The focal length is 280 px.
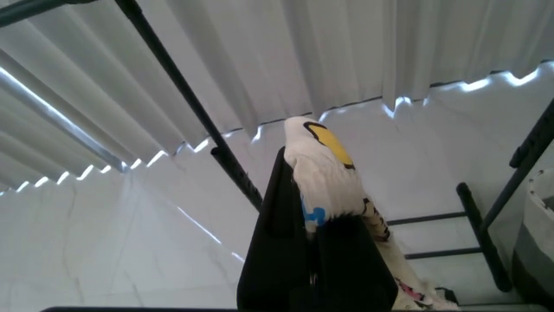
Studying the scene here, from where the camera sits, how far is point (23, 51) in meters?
1.190

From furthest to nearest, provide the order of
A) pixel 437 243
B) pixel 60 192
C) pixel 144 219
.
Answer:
pixel 60 192 > pixel 144 219 > pixel 437 243

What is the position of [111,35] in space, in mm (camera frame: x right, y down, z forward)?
(-680, -524, 1165)

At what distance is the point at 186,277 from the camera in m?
1.278

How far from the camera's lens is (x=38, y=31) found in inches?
44.00

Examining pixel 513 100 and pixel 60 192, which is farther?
pixel 60 192

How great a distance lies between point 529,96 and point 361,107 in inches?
29.39

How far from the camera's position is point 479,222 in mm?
1048

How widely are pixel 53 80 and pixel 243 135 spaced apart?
954 millimetres

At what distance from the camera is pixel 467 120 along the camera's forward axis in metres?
1.317

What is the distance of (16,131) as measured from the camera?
1.549m

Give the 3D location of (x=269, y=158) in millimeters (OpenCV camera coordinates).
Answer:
(-24, -11, 1518)

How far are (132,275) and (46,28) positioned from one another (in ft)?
3.712

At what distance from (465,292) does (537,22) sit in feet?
3.693

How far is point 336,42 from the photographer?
122.7 cm

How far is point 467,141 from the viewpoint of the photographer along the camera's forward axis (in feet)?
4.154

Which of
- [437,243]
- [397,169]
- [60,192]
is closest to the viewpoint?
[437,243]

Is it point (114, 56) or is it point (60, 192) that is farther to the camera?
point (60, 192)

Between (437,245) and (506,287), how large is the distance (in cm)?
22.4

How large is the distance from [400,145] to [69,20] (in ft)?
4.964

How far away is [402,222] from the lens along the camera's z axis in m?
1.149

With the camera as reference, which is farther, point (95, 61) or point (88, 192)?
point (88, 192)

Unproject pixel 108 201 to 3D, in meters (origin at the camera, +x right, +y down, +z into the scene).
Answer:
(-0.993, 0.246, 1.686)
